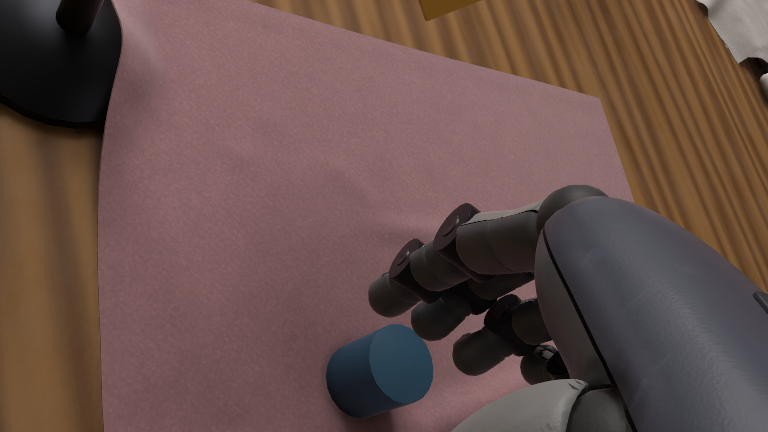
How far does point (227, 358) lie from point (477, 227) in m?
0.290

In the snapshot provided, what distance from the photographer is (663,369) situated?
0.295 feet

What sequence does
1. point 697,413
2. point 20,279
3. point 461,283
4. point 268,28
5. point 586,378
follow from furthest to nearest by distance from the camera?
point 268,28 > point 20,279 > point 461,283 > point 586,378 > point 697,413

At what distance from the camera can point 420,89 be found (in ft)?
2.074

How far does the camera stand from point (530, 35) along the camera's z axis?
2.589ft

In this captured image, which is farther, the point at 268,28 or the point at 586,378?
the point at 268,28

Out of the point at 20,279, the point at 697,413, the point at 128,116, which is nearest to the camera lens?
the point at 697,413

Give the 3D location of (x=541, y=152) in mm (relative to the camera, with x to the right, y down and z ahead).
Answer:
(160, -64, 707)

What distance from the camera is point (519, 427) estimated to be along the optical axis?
3.81 inches

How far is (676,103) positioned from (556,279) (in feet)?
3.032

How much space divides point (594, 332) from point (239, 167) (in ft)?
1.318

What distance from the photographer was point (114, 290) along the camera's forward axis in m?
0.396

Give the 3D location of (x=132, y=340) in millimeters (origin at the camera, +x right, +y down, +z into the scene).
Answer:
(-141, 70, 391)

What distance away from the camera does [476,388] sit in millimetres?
524

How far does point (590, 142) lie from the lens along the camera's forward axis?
0.772 meters

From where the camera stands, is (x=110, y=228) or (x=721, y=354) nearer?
(x=721, y=354)

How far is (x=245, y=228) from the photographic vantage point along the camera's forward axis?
0.464 m

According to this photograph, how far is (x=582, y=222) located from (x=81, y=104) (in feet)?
1.204

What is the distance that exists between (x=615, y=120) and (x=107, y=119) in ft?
1.984

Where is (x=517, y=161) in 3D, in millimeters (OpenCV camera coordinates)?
(130, -53, 677)

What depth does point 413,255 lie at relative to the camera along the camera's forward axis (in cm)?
19.8

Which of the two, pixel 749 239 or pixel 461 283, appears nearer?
pixel 461 283

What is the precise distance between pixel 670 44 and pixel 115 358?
91.4 cm
